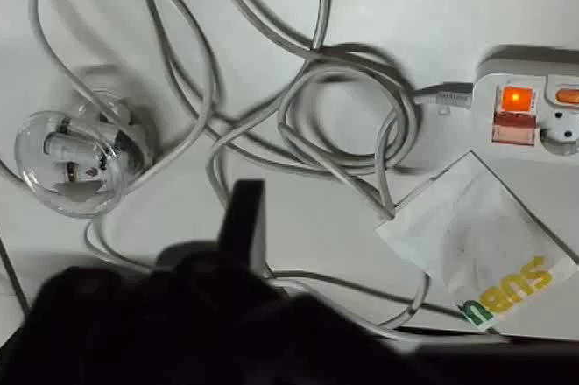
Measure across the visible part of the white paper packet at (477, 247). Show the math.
Actual span ≈ 14.9 cm
Endpoints: (421, 189), (527, 298)
Apparent span = √((527 - 421)² + (298 - 189)²) = 152 px
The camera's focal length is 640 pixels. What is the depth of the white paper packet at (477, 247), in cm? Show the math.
Distance = focal length × actual span / apparent span = 640 × 14.9 / 152 = 62.7 cm
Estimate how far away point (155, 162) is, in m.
0.687
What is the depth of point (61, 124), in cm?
63.5
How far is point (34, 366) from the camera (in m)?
0.089
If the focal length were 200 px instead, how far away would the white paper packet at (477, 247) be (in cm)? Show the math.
Distance = focal length × actual span / apparent span = 200 × 14.9 / 152 = 19.6 cm
